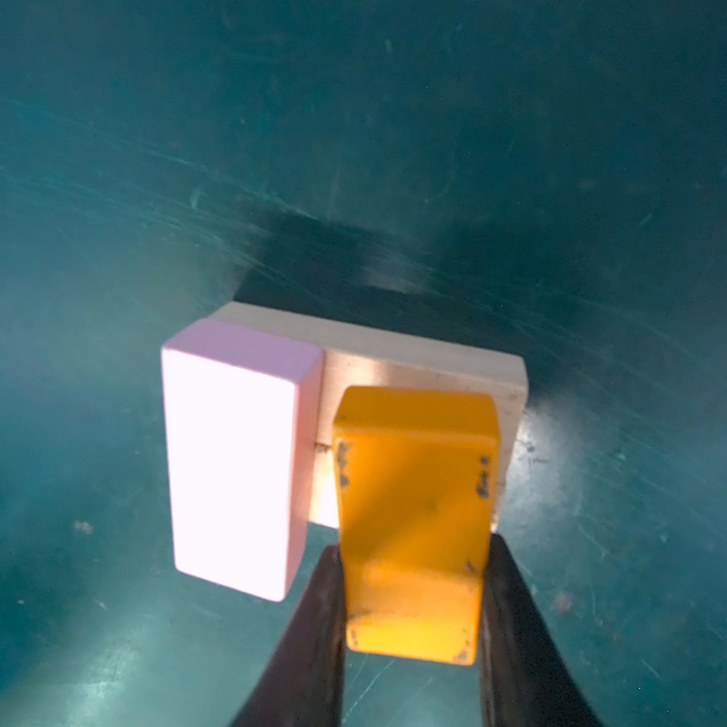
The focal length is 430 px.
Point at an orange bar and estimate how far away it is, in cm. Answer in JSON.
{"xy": [416, 491], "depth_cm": 7.2}
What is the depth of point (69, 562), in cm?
16.2
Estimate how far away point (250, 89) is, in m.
0.090
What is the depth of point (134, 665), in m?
0.181
